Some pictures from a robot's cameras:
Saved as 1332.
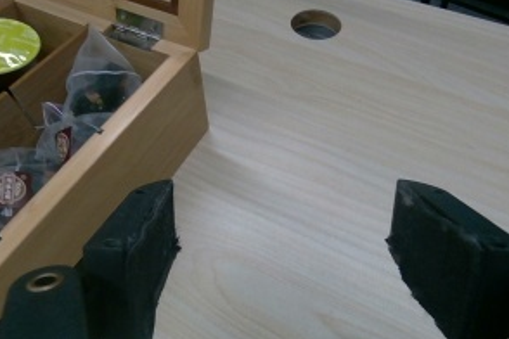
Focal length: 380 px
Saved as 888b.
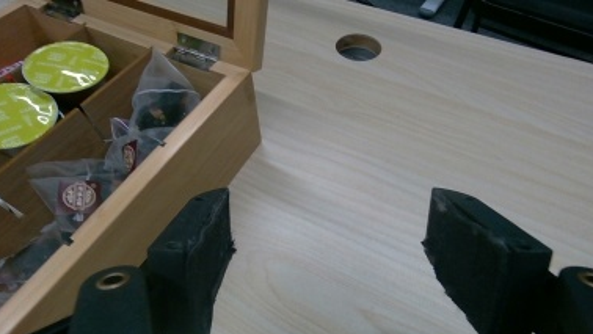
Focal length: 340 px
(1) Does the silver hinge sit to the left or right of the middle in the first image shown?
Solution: left
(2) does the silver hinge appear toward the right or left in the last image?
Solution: left
